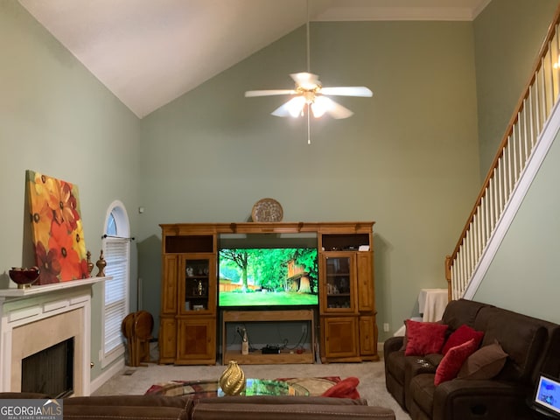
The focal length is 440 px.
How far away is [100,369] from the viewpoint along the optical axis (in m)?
5.12

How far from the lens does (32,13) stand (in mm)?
3748

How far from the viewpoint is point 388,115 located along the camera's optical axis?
22.8ft

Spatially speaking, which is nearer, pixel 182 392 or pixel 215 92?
pixel 182 392

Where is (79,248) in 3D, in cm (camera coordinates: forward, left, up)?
(447, 204, -39)

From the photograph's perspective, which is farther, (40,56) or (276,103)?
(276,103)

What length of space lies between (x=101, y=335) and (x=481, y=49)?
22.3ft

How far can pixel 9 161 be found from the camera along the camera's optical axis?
11.2 feet

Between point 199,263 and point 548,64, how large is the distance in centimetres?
480

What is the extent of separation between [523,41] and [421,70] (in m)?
1.51

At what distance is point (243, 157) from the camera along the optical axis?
682 cm

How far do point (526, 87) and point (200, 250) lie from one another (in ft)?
15.0

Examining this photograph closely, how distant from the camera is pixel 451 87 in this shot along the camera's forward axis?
7020 millimetres

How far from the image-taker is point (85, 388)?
4.45 m

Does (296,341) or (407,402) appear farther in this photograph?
(296,341)

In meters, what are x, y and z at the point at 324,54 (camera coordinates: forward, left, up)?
(7.02, -0.70, 2.48)

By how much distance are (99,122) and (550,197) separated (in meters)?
4.75

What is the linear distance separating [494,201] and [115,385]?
468 centimetres

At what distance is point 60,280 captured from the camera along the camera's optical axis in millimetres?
4012

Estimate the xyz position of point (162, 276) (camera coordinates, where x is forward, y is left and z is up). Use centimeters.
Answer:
(602, 161, -92)

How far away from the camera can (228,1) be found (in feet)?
16.8
